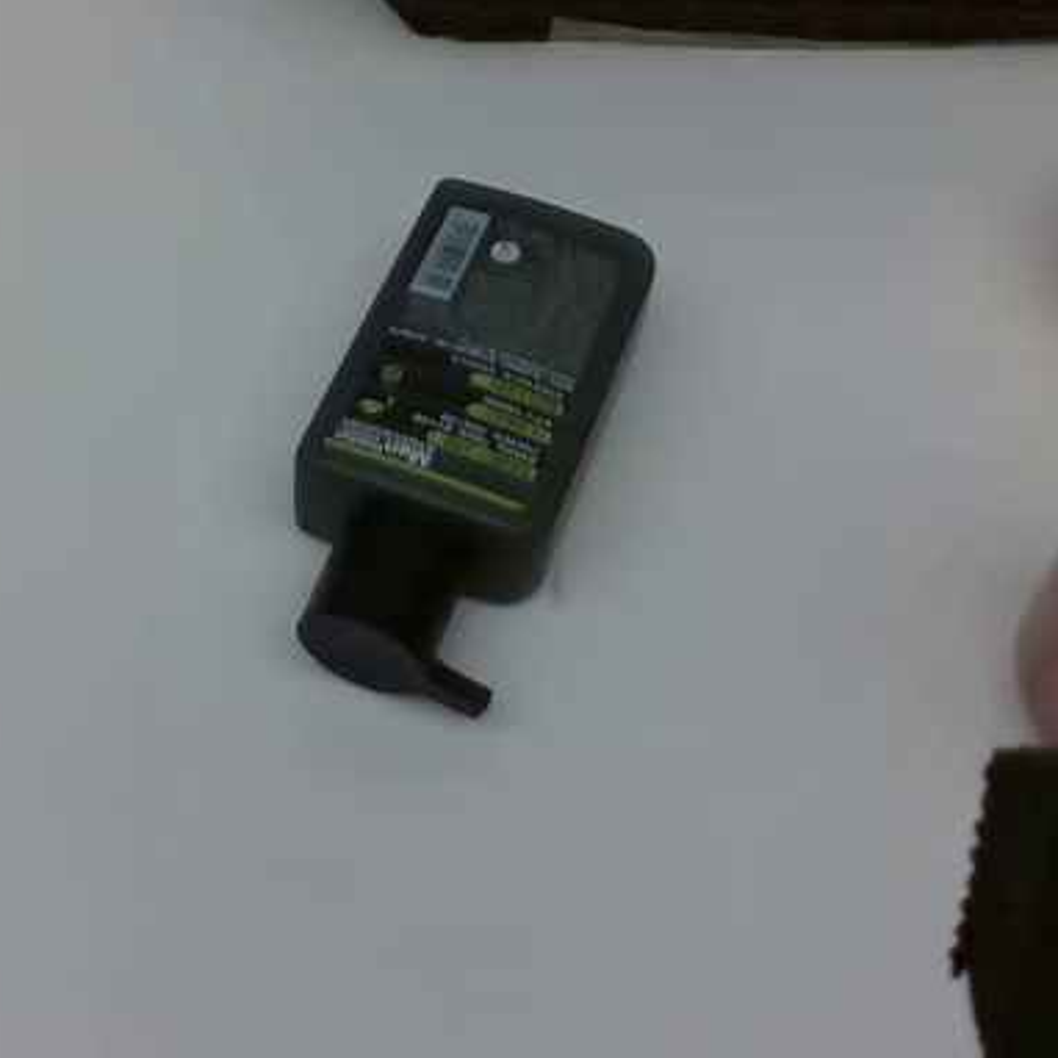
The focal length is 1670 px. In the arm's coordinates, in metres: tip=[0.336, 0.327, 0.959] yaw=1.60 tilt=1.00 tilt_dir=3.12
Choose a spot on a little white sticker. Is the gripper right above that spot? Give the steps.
Little white sticker: at (452, 253)
Spot straight below the gripper: below the image
Gap right in the image: about 0.037 m
Gap up in the image: about 0.236 m
Image right, in the arm's axes = (cos(yaw), sin(yaw)) = (cos(1.60), sin(1.60)) = (-0.029, 1.000)
Image up, in the arm's axes = (-sin(yaw), cos(yaw)) = (-1.000, -0.029)
Move = gap right * image right + gap up * image up = 0.037 * (-0.029, 1.000) + 0.236 * (-1.000, -0.029) = (-0.237, 0.030) m
Goal = tip + move = (0.336, 0.327) + (-0.237, 0.030) = (0.099, 0.357) m
Length of the move = sqrt((-0.237)^2 + 0.030^2) = 0.239 m
Lined up (within 0.02 m)? 0.239 >= 0.02, so no
